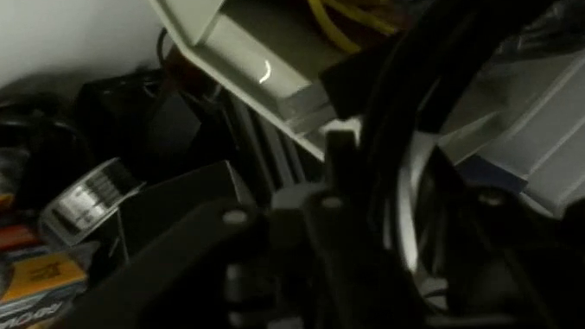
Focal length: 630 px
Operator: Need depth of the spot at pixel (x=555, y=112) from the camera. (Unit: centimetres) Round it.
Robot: approx. 42 centimetres
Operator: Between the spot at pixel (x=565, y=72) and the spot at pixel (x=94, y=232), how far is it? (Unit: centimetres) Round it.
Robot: approx. 30 centimetres
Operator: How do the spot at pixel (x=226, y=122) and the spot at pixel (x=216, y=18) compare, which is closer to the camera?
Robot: the spot at pixel (x=216, y=18)
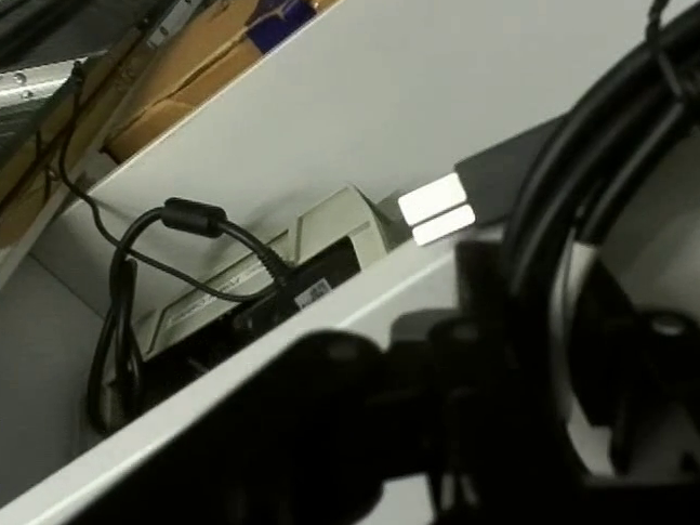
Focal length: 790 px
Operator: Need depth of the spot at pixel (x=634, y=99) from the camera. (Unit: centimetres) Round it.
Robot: approx. 14 centimetres
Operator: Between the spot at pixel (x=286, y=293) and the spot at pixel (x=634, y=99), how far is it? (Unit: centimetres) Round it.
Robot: approx. 31 centimetres
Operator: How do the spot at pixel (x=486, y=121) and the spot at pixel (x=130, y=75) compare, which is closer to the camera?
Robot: the spot at pixel (x=486, y=121)
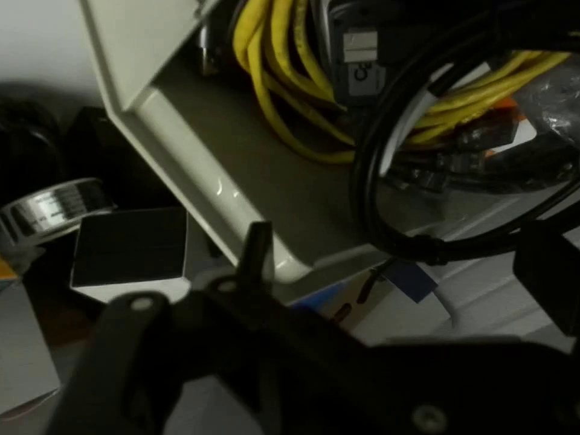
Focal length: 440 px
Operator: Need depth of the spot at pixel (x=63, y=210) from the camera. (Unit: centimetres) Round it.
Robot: approx. 26 centimetres
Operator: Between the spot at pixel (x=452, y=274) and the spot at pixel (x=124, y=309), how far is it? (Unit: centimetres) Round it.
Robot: approx. 32 centimetres
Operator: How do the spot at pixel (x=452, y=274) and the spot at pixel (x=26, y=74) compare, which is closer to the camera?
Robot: the spot at pixel (x=26, y=74)
